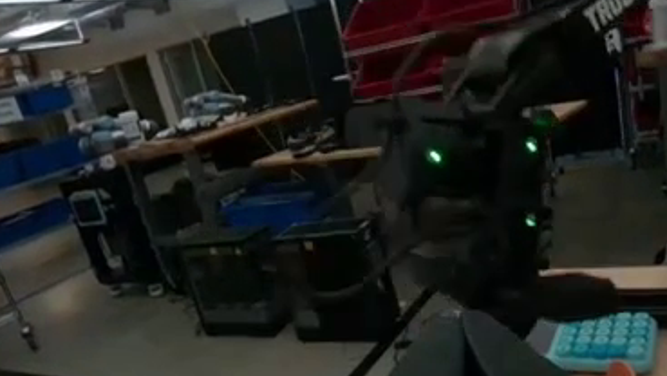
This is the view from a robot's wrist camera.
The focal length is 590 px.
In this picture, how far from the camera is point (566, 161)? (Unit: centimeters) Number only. 398.7
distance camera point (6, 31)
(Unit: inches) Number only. 215.1
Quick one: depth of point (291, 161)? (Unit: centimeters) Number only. 325.1
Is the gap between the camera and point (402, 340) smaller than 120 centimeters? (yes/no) No.
